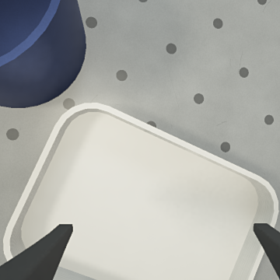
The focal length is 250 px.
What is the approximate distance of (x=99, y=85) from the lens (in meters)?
0.176

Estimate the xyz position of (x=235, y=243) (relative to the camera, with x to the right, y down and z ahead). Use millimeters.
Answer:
(71, 77, 184)

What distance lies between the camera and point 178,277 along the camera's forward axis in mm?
180

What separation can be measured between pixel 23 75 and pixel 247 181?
6.37 inches

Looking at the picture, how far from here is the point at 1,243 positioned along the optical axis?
0.555 feet

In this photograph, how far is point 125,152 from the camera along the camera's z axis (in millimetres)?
175

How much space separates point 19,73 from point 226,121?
141 mm

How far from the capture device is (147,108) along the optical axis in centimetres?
18.0

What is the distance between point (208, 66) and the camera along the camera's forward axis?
7.30 inches

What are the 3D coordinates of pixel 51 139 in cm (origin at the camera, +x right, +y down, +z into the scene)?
(-5.2, 0.0, 15.2)

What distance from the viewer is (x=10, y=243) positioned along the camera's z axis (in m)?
0.150

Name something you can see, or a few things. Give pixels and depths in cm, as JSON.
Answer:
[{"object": "tray", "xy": [140, 204], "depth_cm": 17.7}]

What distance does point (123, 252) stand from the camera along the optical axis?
175 millimetres
